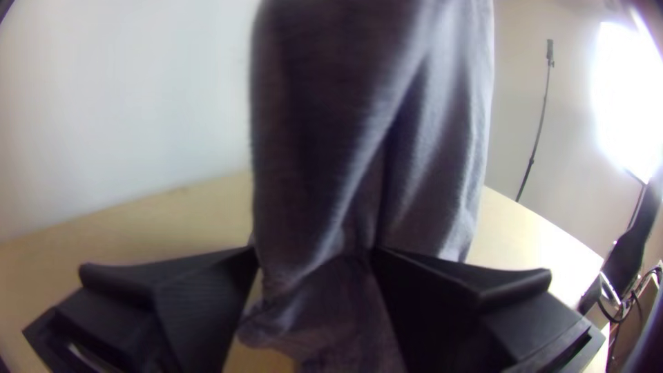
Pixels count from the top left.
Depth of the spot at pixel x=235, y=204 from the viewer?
That's 37.0 centimetres.

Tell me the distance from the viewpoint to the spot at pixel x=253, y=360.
The camera is 15.8 centimetres from the spot at pixel x=253, y=360.

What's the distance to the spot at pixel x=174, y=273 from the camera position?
Roughly 5.3 centimetres from the viewpoint.

